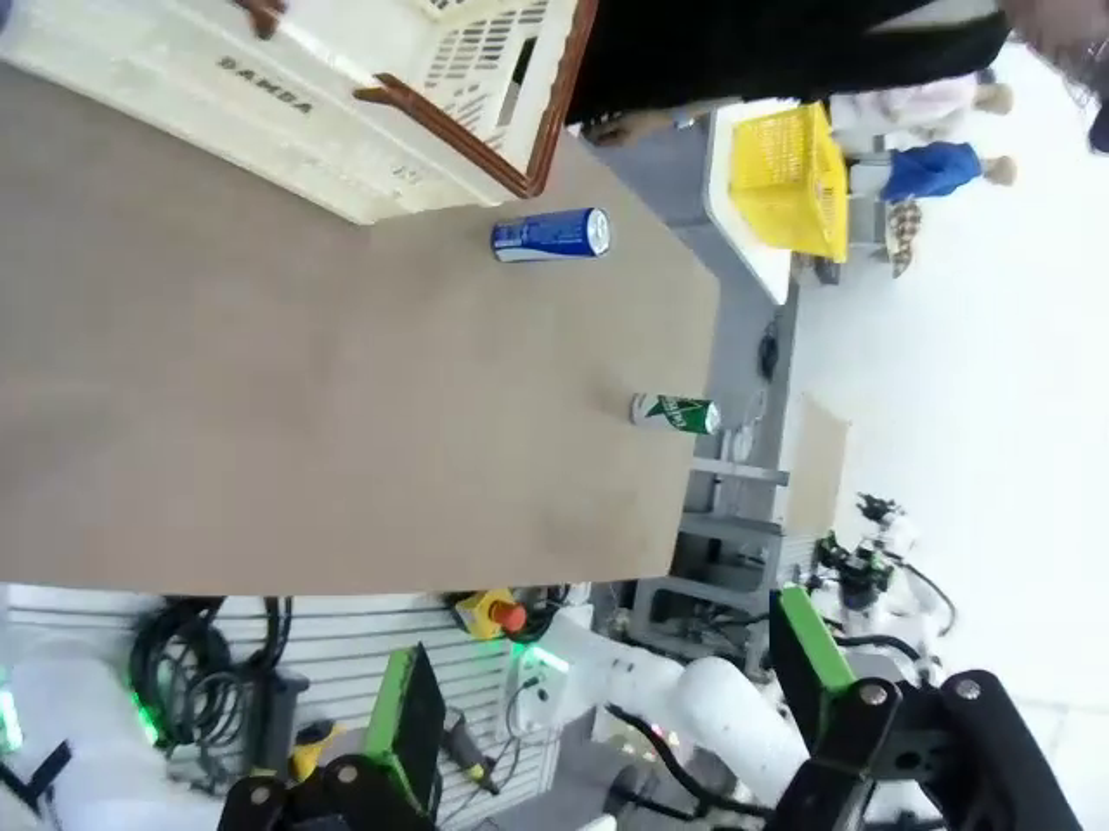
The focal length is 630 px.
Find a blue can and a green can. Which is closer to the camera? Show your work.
Blue can: at (567, 234), depth ≈ 61.7 cm
Green can: at (652, 411), depth ≈ 95.6 cm
Comparison: 61.7 < 95.6
Closer to the camera: blue can
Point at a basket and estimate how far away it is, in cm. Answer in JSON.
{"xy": [787, 189], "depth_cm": 112.7}
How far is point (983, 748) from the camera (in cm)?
8.3
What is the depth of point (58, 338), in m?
0.338
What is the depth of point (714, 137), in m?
1.160
